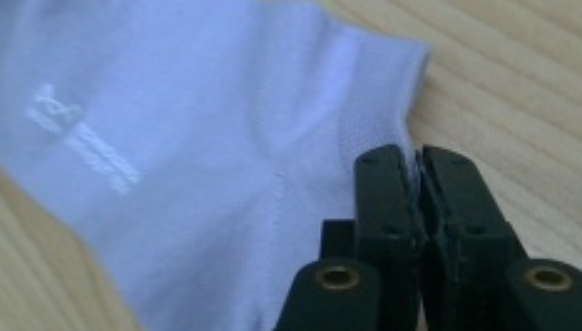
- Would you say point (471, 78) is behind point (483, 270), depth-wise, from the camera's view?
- yes
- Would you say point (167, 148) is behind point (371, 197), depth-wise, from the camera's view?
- yes
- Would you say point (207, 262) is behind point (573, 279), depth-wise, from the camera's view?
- yes
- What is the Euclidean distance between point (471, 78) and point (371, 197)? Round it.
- 6 cm
